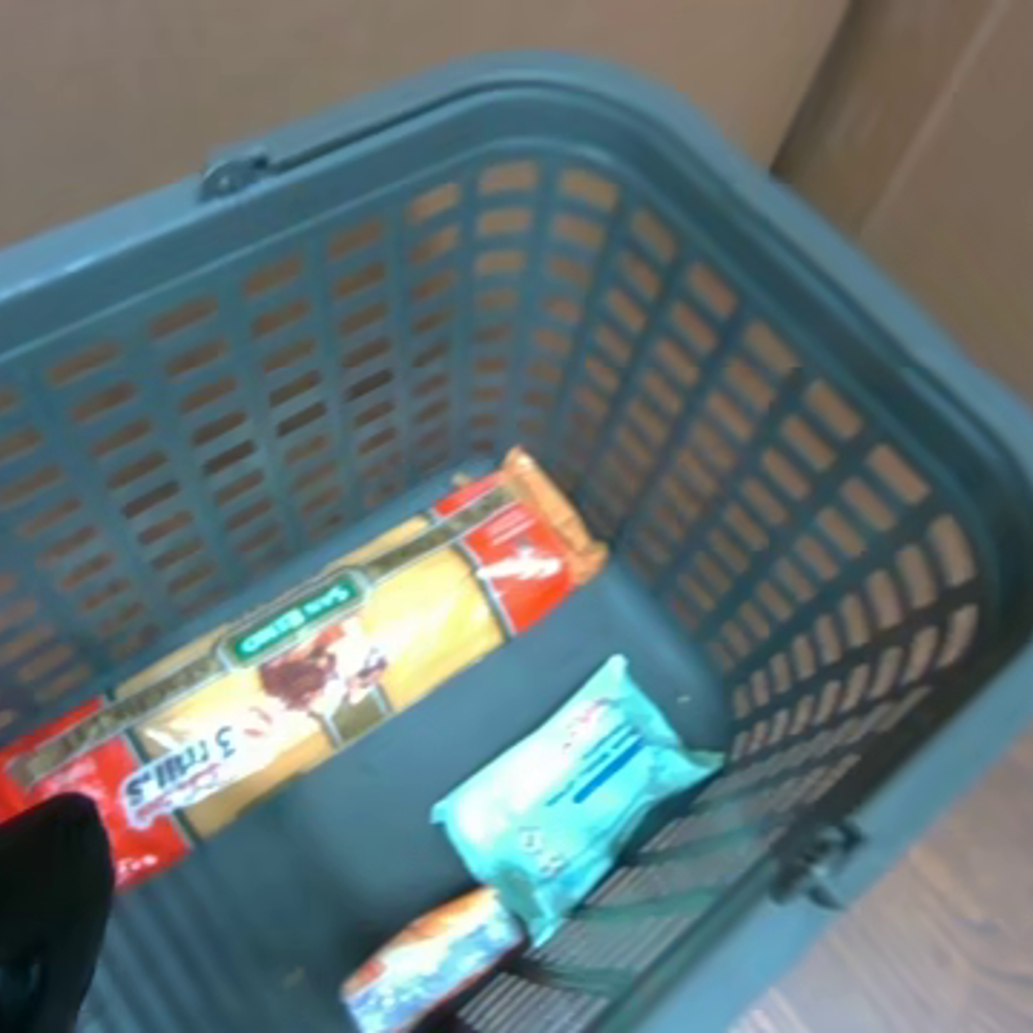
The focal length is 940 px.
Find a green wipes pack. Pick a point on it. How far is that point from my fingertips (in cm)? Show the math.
Where the fingertips would meet: at (578, 848), depth ≈ 9.5 cm
Green wipes pack: at (543, 816), depth ≈ 45.2 cm
Ahead = object depth - fingertip depth = 45.2 - 9.5 = 35.7 cm
Right of the fingertips ≈ -2.1 cm
Down from the fingertips ≈ 11.0 cm
Total distance = sqrt(ahead^2 + right^2 + down^2) = sqrt(35.7^2 + (-2.1)^2 + 11.0^2) = 37.4 cm
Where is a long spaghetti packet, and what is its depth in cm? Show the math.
Location: (271, 692)
Edge pixels: (256, 613), (334, 753)
Span in pixels = sqrt((334 - 256)^2 + (753 - 613)^2) = 160 px
True span ≈ 8.0 cm
Distance from the camera = focal length * true span / span in pixels = 940 * 8.0 / 160 = 47.0 cm
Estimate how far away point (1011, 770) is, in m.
0.564
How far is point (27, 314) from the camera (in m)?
0.287
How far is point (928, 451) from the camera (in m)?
0.334
